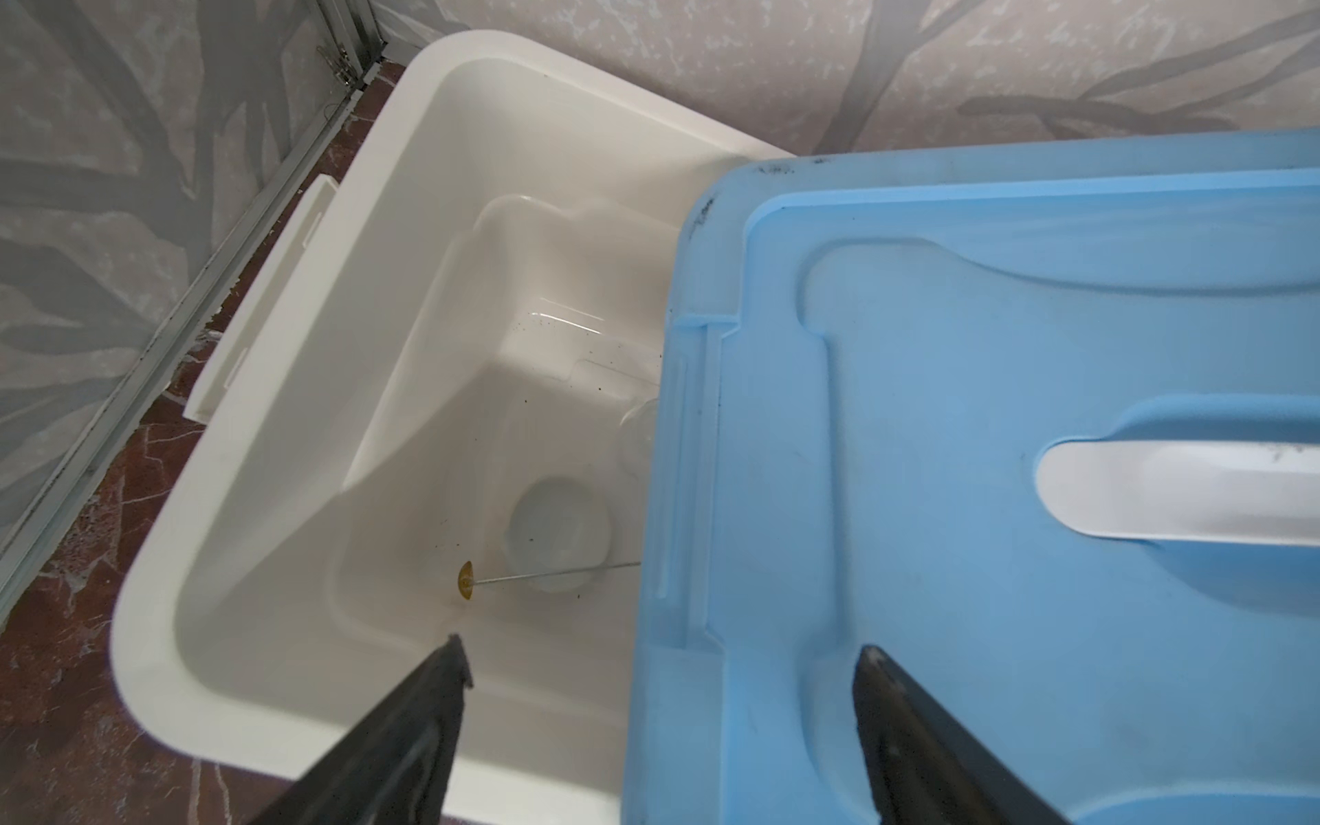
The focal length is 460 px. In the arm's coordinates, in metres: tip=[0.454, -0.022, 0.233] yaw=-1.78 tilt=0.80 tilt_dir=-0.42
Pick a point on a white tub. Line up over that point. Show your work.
White tub: at (451, 362)
Going straight down, the gripper lands at: (633, 658)
Error right in the picture ≈ -0.078 m
Error up in the picture ≈ 0.117 m
Picture right, in the arm's axes = (cos(yaw), sin(yaw)) = (cos(-1.78), sin(-1.78)) = (-0.208, -0.978)
Picture up, in the arm's axes = (-sin(yaw), cos(yaw)) = (0.978, -0.208)
Move = error right × picture right + error up × picture up = -0.078 × (-0.208, -0.978) + 0.117 × (0.978, -0.208) = (0.131, 0.052) m
Target = tip + move = (0.454, -0.022) + (0.131, 0.052) = (0.585, 0.030) m
Distance to move = √(0.131² + 0.052²) = 0.141 m
Lined up before moving (within 0.02 m)? 0.141 ≥ 0.02, so no
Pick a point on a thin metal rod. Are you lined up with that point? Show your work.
Thin metal rod: at (616, 565)
Going straight down, the gripper lands at: (633, 658)
Error right in the picture ≈ 0.024 m, after correcting for the viewing angle (in raw pixels, the point is left of the landing spot)
Error up in the picture ≈ 0.022 m
Picture right, in the arm's axes = (cos(yaw), sin(yaw)) = (cos(-1.78), sin(-1.78)) = (-0.208, -0.978)
Picture up, in the arm's axes = (-sin(yaw), cos(yaw)) = (0.978, -0.208)
Move = error right × picture right + error up × picture up = 0.024 × (-0.208, -0.978) + 0.022 × (0.978, -0.208) = (0.017, -0.028) m
Target = tip + move = (0.454, -0.022) + (0.017, -0.028) = (0.471, -0.050) m
Distance to move = √(0.017² + (-0.028)²) = 0.033 m
Lined up (within 0.02 m)? 0.033 ≥ 0.02, so no
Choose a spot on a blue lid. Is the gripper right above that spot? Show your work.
Blue lid: at (932, 313)
Going straight down, the gripper lands at: (633, 658)
Error right in the picture ≈ 0.094 m
Error up in the picture ≈ 0.093 m
Picture right, in the arm's axes = (cos(yaw), sin(yaw)) = (cos(-1.78), sin(-1.78)) = (-0.208, -0.978)
Picture up, in the arm's axes = (-sin(yaw), cos(yaw)) = (0.978, -0.208)
Move = error right × picture right + error up × picture up = 0.094 × (-0.208, -0.978) + 0.093 × (0.978, -0.208) = (0.071, -0.111) m
Target = tip + move = (0.454, -0.022) + (0.071, -0.111) = (0.525, -0.133) m
Distance to move = √(0.071² + (-0.111)²) = 0.132 m
Lined up (within 0.02 m)? 0.132 ≥ 0.02, so no
